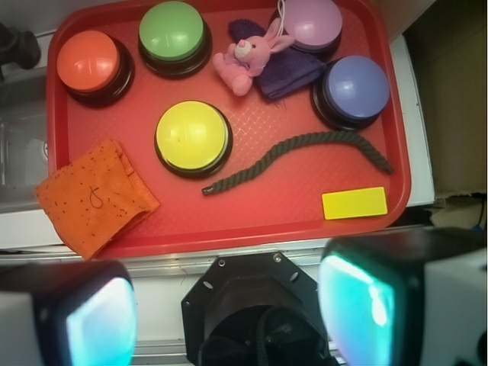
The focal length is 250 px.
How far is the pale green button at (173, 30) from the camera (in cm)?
27.0
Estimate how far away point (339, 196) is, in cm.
28.0
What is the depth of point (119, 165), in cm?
27.3
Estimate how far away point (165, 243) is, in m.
0.275
